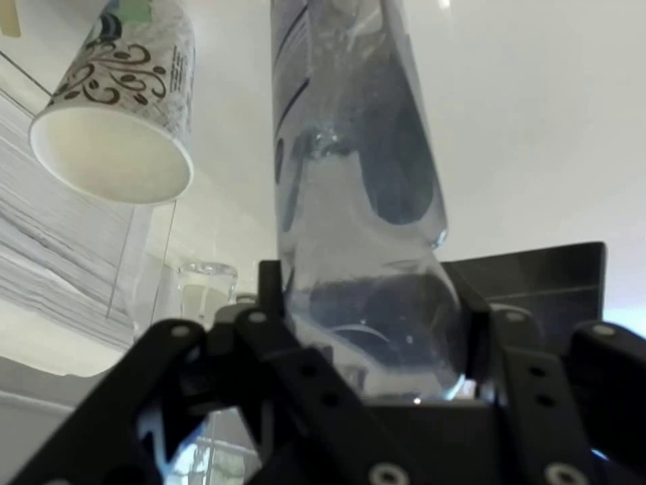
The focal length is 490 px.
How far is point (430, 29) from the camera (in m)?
0.314
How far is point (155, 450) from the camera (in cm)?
9.6
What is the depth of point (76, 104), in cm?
24.1
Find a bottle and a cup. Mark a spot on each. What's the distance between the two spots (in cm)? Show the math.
Bottle: pixel (369, 294), depth ~ 14.7 cm
Cup: pixel (112, 126), depth ~ 25.3 cm
Gap in the image plane ~ 13.2 cm
Depth gap = 25.3 - 14.7 = 10.6 cm
Total distance = sqrt(gap in the image plane**2 + depth gap**2) = sqrt(13.2**2 + 10.6**2) = 16.9 cm
